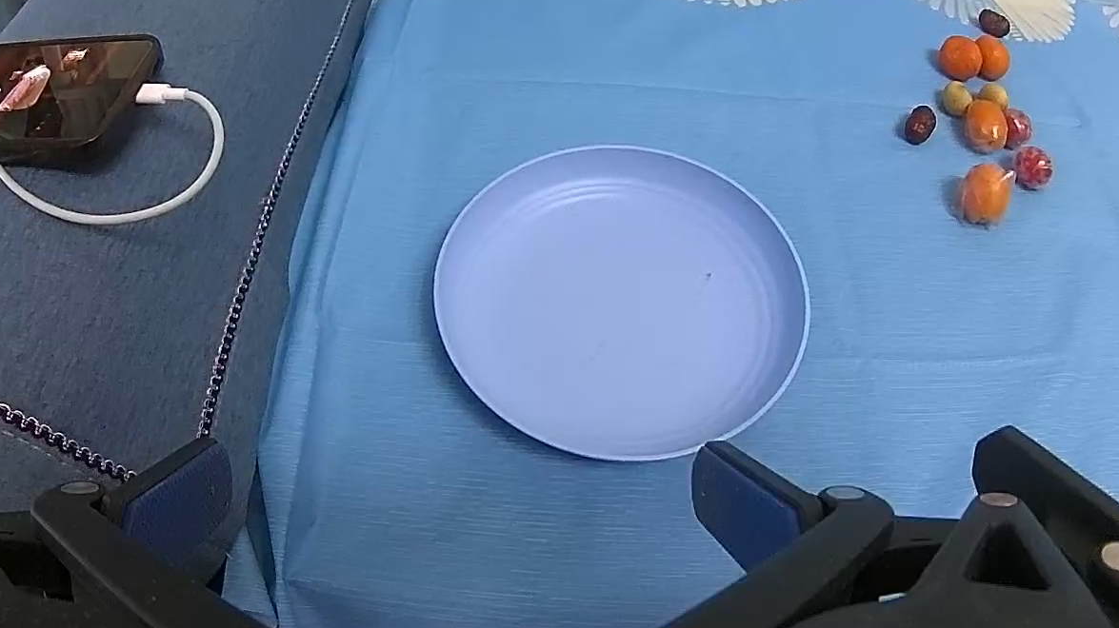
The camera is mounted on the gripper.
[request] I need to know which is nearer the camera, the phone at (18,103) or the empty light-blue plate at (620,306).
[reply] The phone, I think.
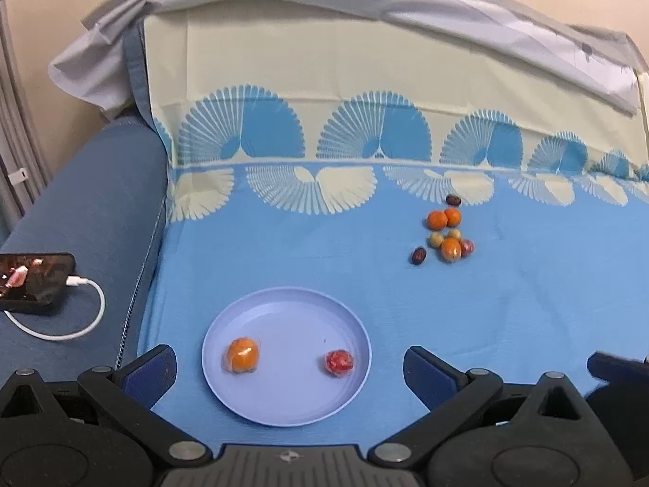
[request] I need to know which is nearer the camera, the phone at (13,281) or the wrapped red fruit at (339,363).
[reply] The phone, I think.
